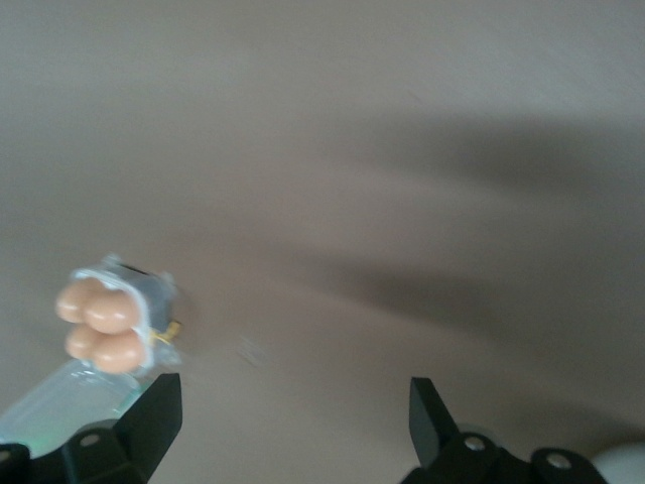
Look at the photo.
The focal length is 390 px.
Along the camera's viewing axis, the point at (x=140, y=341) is 37.4 cm out.
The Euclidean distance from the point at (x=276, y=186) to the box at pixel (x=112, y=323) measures 20.1 cm.
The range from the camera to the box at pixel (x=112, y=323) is 35.3 cm.
